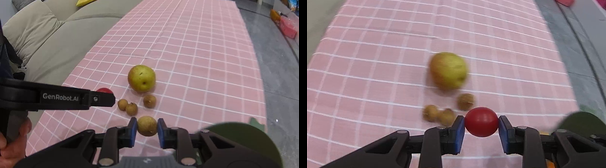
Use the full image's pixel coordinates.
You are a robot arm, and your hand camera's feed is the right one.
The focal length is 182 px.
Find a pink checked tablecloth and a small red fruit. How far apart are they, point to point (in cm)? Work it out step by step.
Pink checked tablecloth: at (439, 0), depth ≈ 43.7 cm
Small red fruit: at (481, 121), depth ≈ 14.5 cm
Offset across the image ≈ 26.4 cm
Depth offset = 43.7 - 14.5 = 29.2 cm
Total distance = √(offset across the image² + depth offset²) = √(26.4² + 29.2²) = 39.4 cm
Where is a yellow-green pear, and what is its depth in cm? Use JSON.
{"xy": [448, 71], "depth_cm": 26.1}
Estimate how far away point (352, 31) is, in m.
0.296
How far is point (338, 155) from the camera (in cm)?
17.8
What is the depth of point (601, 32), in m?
1.439
